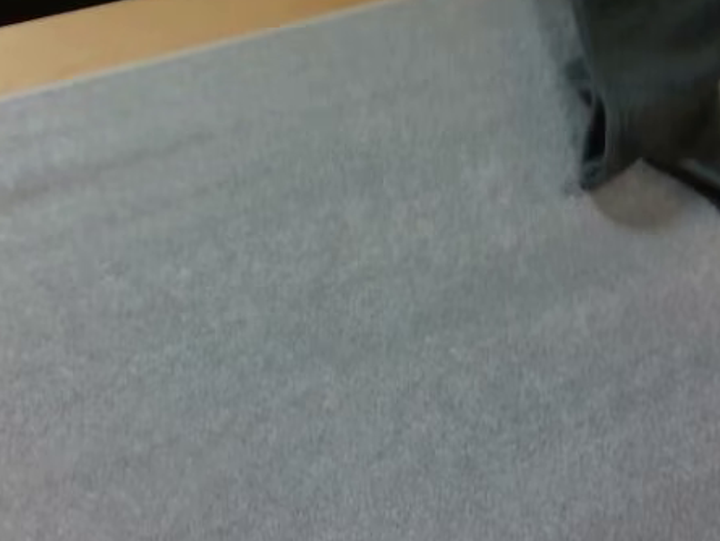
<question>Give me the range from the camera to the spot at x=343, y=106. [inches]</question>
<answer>19.8 inches</answer>
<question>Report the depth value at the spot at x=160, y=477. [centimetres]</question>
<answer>41.4 centimetres</answer>
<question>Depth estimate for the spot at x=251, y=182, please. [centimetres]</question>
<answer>48.0 centimetres</answer>
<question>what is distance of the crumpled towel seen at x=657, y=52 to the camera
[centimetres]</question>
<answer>50.6 centimetres</answer>
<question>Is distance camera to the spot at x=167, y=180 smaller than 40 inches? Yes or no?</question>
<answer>Yes</answer>
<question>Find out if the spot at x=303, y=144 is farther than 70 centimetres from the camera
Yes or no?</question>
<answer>No</answer>
